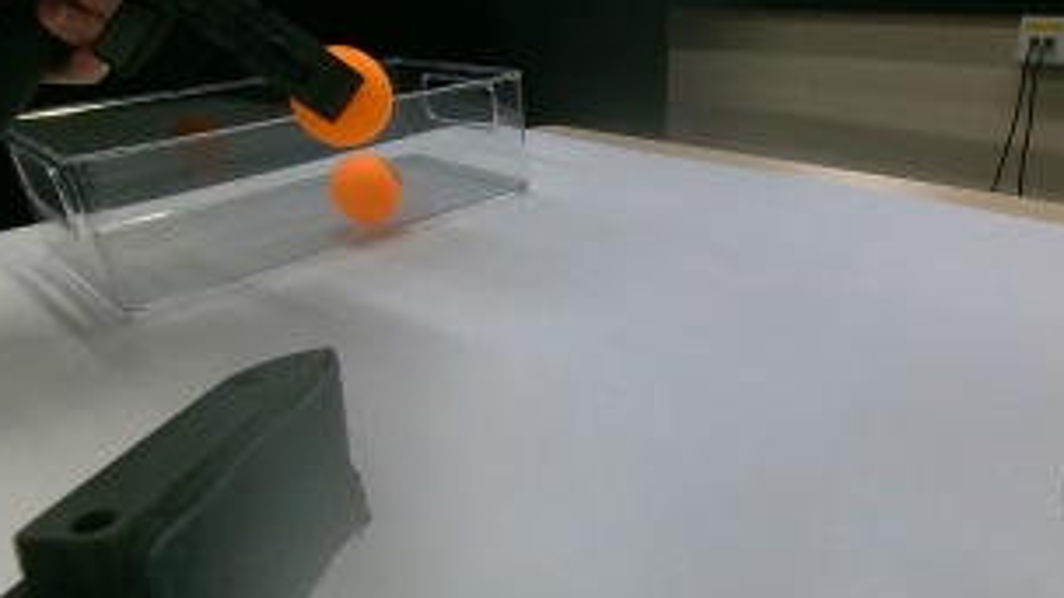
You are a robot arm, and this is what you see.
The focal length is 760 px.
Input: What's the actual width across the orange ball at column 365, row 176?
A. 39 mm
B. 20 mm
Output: A
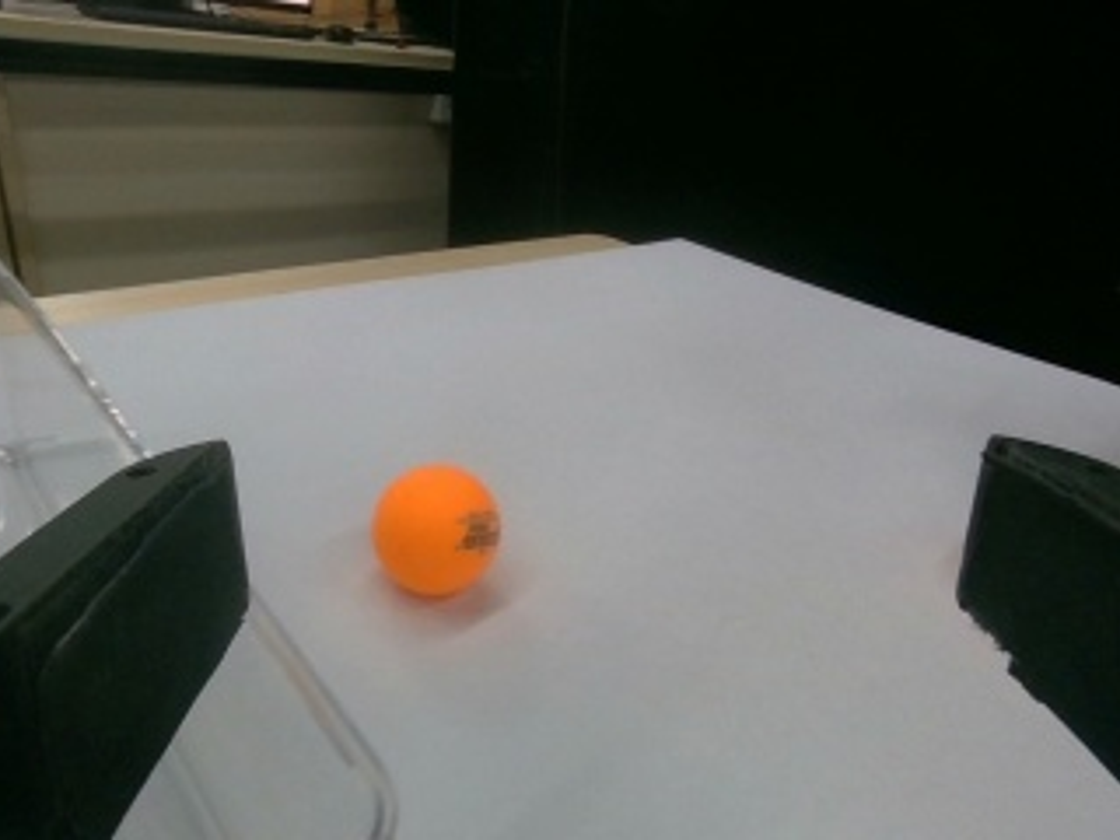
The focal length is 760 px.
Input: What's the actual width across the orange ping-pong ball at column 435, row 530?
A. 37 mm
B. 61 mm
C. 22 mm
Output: A
